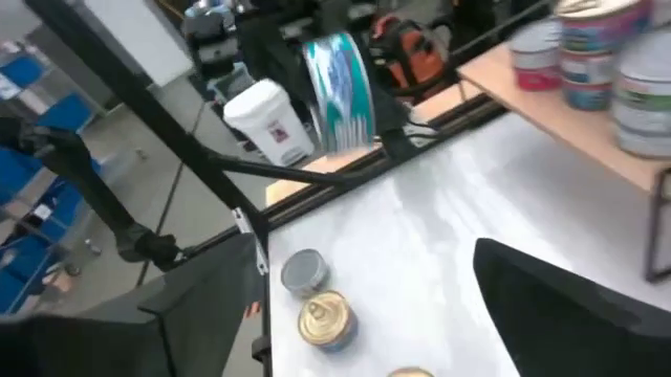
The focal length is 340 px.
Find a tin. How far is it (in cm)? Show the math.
Position in the image: (535, 42)
Opposite edges: (535, 22), (535, 89)
Apparent size = 89 - 22 = 67 px
True size ≈ 9.6 cm
Distance = focal length · true size / apparent size = 340 · 9.6 / 67 = 48.7 cm
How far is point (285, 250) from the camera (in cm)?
72.5
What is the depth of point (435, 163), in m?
0.698
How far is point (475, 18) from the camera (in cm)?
210.0
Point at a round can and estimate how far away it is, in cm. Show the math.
Position in the image: (327, 317)
Opposite edges: (310, 298), (343, 347)
Apparent size = √((343 - 310)² + (347 - 298)²) = 59 px
True size ≈ 9.1 cm
Distance = focal length · true size / apparent size = 340 · 9.1 / 59 = 52.4 cm
